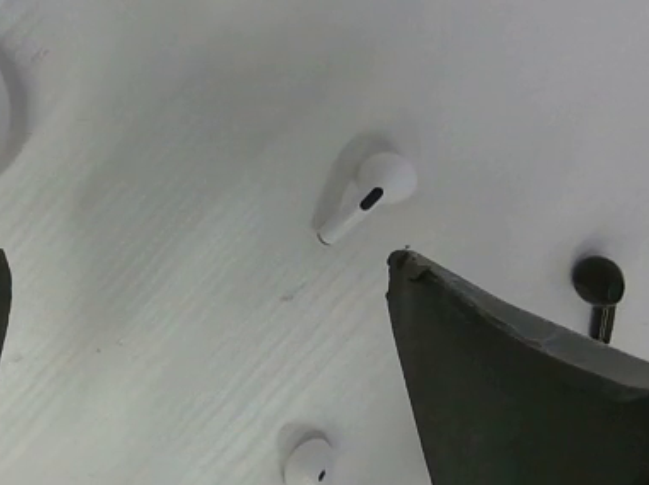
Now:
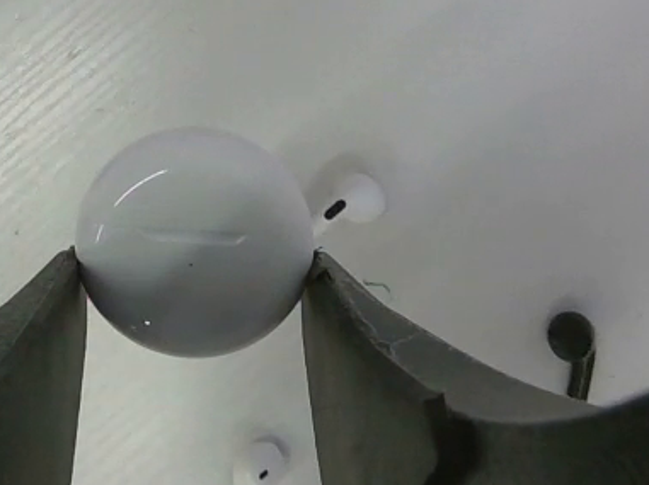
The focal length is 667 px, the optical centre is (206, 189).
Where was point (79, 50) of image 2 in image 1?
[49, 54]
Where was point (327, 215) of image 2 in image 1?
[364, 204]
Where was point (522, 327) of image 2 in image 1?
[548, 275]
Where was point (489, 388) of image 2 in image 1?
on the gripper
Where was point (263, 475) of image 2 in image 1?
[321, 476]
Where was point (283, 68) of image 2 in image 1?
[290, 47]
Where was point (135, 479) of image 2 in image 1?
out of view
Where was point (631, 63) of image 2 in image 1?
out of view
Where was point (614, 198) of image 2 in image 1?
[626, 137]
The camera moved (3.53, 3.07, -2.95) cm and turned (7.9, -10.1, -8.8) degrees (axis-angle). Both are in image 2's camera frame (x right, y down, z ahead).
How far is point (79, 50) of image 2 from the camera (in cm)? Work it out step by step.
Same point in image 1: (49, 54)
Lens distortion: small
Corrected for the turn = (49, 54) rotated by (-7.9, 10.1, 8.8) degrees = (185, 137)
Parallax in x = 185 - 79 = 106 px
Pixels from centre = 185 - 206 = -21 px
Depth = (focal length · move right - pixels from centre · move ahead) / parallax = (667 · 3.53 - (-21) · (-2.95)) / 106 = (2354.51 - 61.95) / 106 = 2292.56 / 106 = 21.6 cm
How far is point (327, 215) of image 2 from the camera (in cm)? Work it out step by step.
Same point in image 1: (364, 204)
Lens distortion: small
Corrected for the turn = (364, 204) rotated by (-7.9, 10.1, 8.8) degrees = (486, 336)
Parallax in x = 486 - 327 = 159 px
Pixels from centre = 486 - 206 = 280 px
Depth = (focal length · move right - pixels from centre · move ahead) / parallax = (667 · 3.53 - 280 · (-2.95)) / 159 = (2354.51 - (-826)) / 159 = 3180.51 / 159 = 20.0 cm
